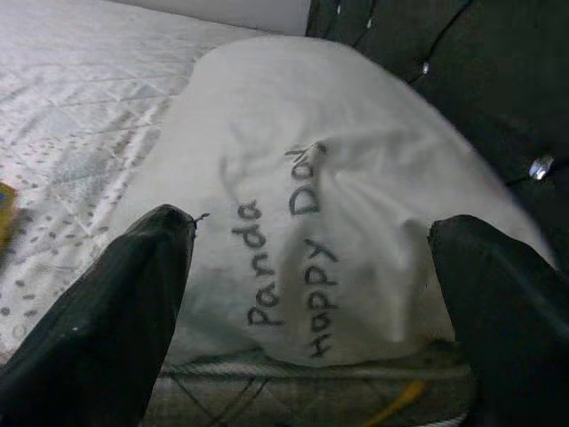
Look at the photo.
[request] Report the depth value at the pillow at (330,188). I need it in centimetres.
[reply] It's about 24.5 cm away.
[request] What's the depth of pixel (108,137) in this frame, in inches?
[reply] Depth: 20.8 in.
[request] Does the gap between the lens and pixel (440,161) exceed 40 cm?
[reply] Nope.
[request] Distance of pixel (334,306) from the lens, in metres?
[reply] 0.245 m, roughly.
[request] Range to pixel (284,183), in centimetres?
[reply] 24.7 cm.
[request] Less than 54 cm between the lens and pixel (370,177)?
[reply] Yep.
